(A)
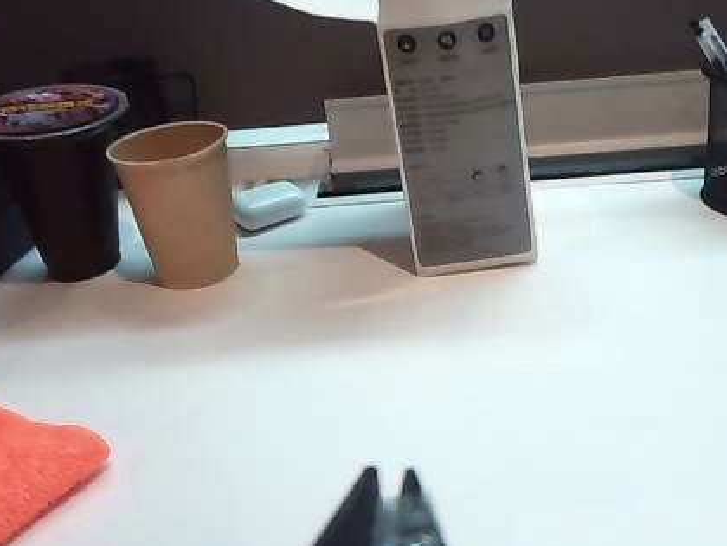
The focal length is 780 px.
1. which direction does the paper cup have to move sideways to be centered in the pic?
right
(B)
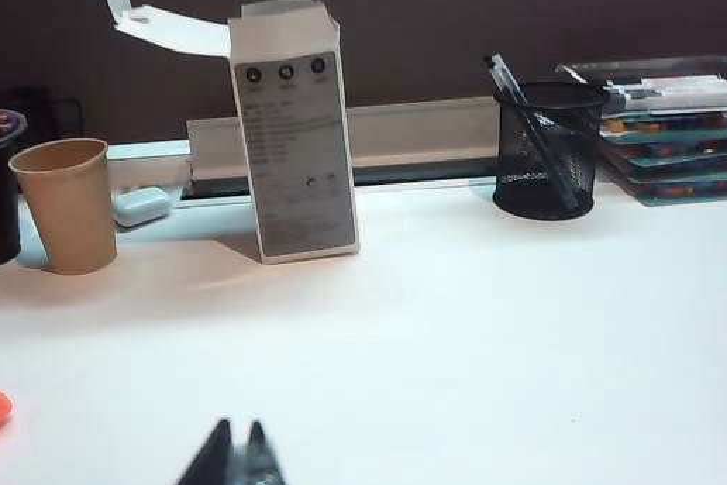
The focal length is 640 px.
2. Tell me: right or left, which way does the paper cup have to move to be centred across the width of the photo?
right
